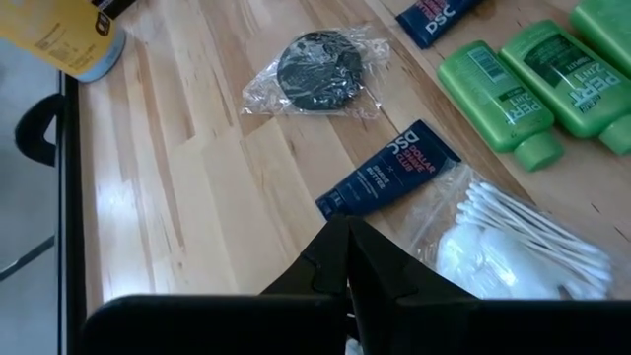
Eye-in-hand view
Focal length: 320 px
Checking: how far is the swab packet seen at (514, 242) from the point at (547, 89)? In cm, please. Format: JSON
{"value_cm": 9.7}
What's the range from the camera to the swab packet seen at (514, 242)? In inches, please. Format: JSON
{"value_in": 7.2}
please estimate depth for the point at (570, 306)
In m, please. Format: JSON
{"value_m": 0.035}
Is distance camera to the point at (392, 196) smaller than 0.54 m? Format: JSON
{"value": true}
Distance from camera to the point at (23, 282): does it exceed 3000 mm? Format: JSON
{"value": false}
